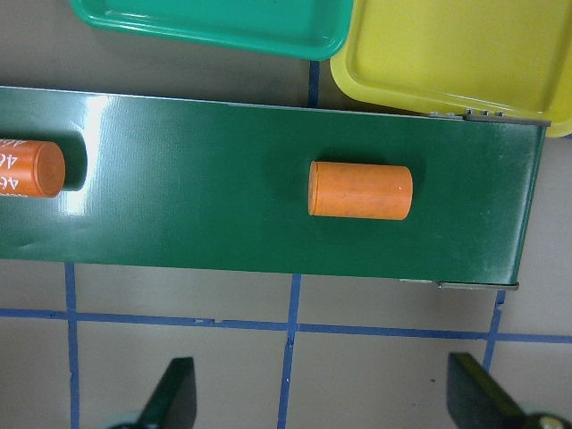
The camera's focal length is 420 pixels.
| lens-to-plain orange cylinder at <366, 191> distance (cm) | 33.6 |
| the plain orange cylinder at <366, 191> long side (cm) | 8.5 |
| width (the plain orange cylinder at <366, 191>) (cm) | 4.4 |
